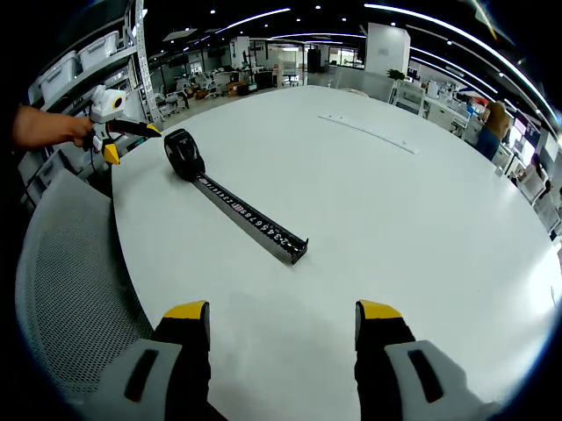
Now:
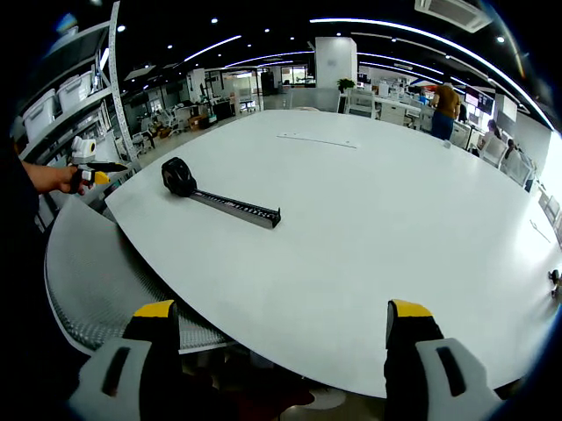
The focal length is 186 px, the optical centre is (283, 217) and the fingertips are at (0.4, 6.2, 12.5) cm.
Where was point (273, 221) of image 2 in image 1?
[295, 254]
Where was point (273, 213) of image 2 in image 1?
[298, 242]
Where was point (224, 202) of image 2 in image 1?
[232, 202]
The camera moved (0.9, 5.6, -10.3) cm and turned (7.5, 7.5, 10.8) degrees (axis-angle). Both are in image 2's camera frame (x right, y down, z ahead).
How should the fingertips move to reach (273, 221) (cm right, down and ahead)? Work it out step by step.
Match in image 1: (295, 254)
Lens distortion: small
Without the rotation = (295, 254) rotated by (-7.5, -7.5, -10.8) degrees = (280, 279)
Disparity in y = 279 - 221 = 58 px
Pixels from centre = 279 - 217 = 62 px
Depth = (focal length × move down - pixels from centre × move ahead) / disparity = (186 × 5.6 - 62 × (-10.3)) / 58 = (1041.6 - (-638.6)) / 58 = 1680.2 / 58 = 29.0 cm
Right of the camera = (x - centre x) × depth / focal length = (273 - 283) × 29.0 / 186 = -1.6 cm
Down from the camera = (y - centre y) × depth / focal length = (221 - 217) × 29.0 / 186 = 0.6 cm
From the fingertips = (right, down, depth) - fingertips = (-1.6, 0.6, 29.0) - (0.4, 6.2, 12.5) = (-2.0, -5.6, 16.5) cm
Between the fingers? no
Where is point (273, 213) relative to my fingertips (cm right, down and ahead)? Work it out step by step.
Match in image 1: (298, 242)
Lens distortion: small
Without the rotation = (298, 242) rotated by (-7.5, -7.5, -10.8) degrees = (281, 266)
Disparity in y = 266 - 213 = 53 px
Pixels from centre = 266 - 217 = 49 px
Depth = (focal length × move down - pixels from centre × move ahead) / disparity = (186 × 5.6 - 49 × (-10.3)) / 53 = (1041.6 - (-504.7)) / 53 = 1546.3 / 53 = 29.2 cm
Right of the camera = (x - centre x) × depth / focal length = (273 - 283) × 29.2 / 186 = -1.6 cm
Down from the camera = (y - centre y) × depth / focal length = (213 - 217) × 29.2 / 186 = -0.6 cm
From the fingertips = (right, down, depth) - fingertips = (-1.6, -0.6, 29.2) - (0.4, 6.2, 12.5) = (-2.0, -6.8, 16.7) cm
Between the fingers? no
